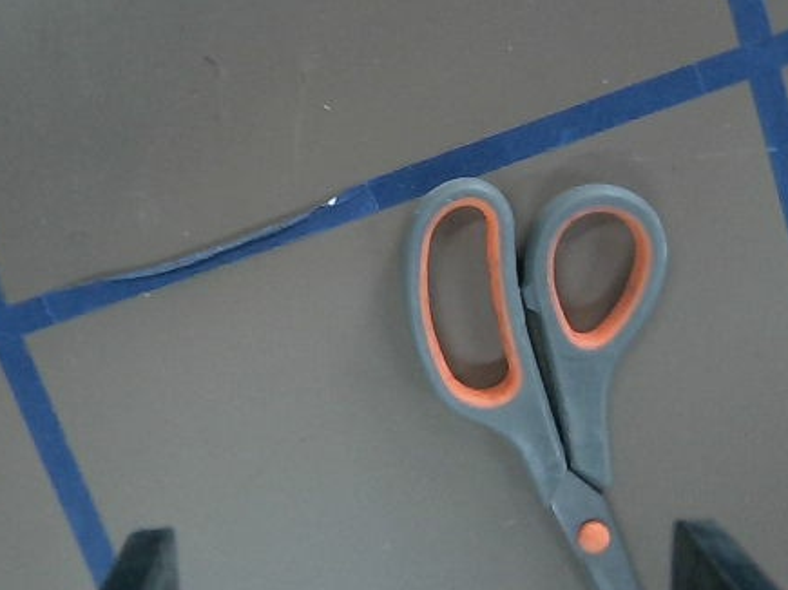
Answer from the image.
Ignoring left-right and up-down, how far ahead of the fingers along the tool axis is the handle at pixel (511,406)?
Answer: 10.1 centimetres.
Should the end effector go left or right so it's aligned with the handle at pixel (511,406)?
Answer: Right.
